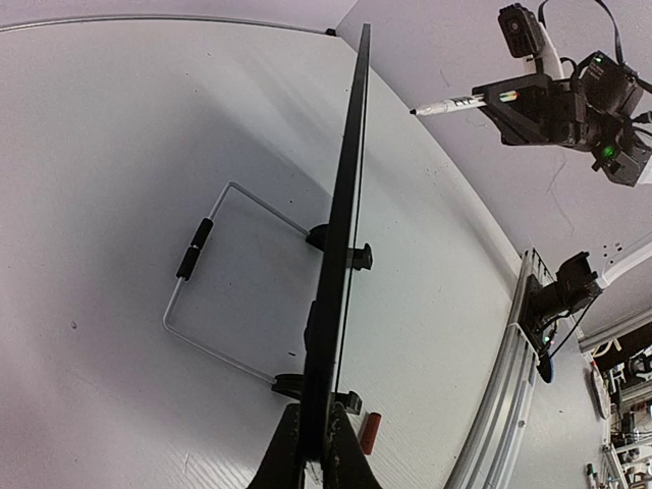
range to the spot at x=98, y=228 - 23.4 cm
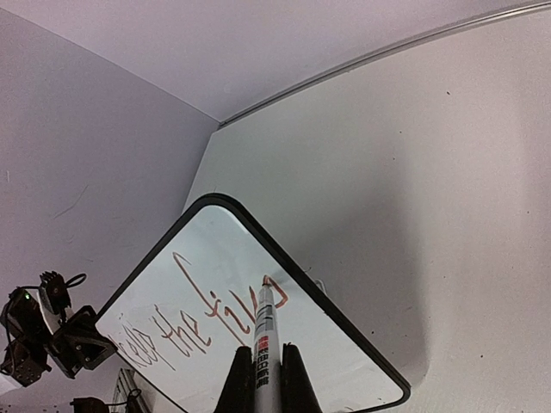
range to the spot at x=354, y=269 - 29.1 cm
